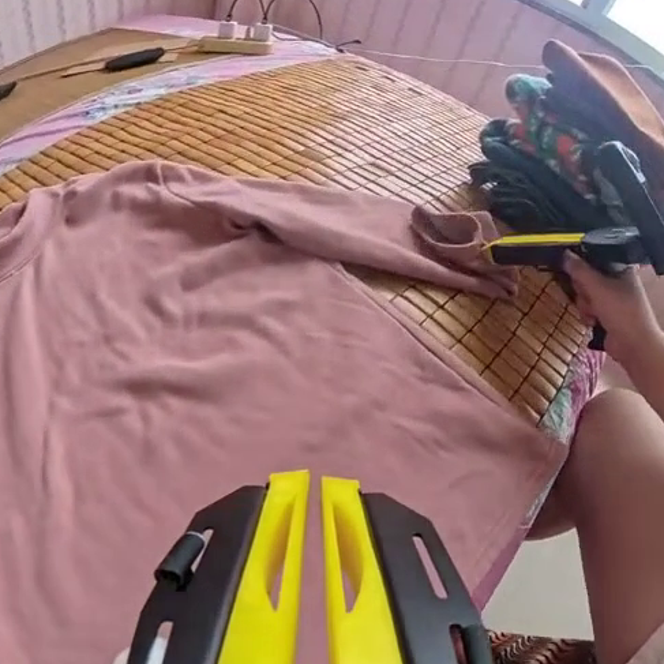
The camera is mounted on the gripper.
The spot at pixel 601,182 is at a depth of 42.8 cm.
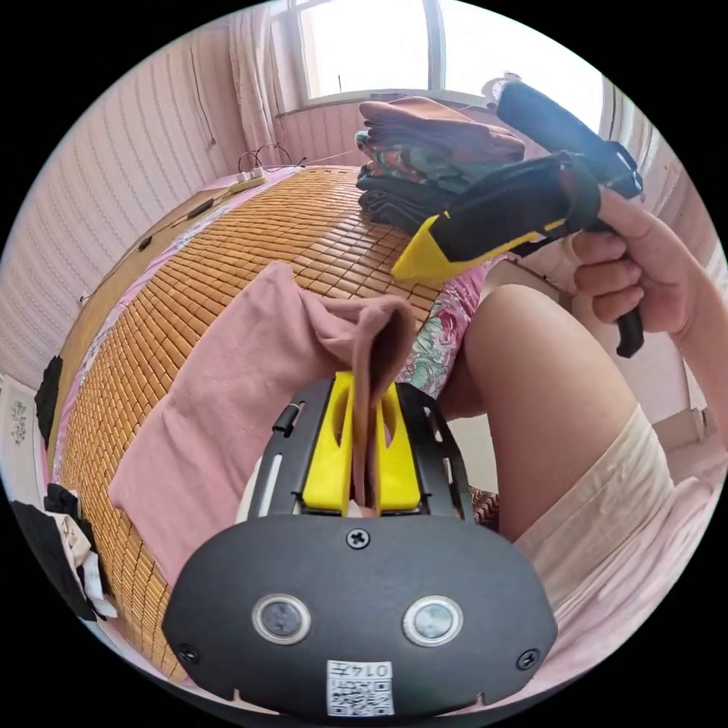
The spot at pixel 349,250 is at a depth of 37.6 cm.
